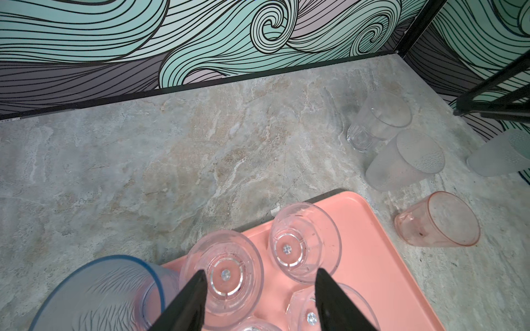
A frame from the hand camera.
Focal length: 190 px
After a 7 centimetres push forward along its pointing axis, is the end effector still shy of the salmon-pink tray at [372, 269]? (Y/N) Y
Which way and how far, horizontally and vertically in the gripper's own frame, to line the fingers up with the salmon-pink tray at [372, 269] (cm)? Right by 17.6 centimetres, down by 17.8 centimetres
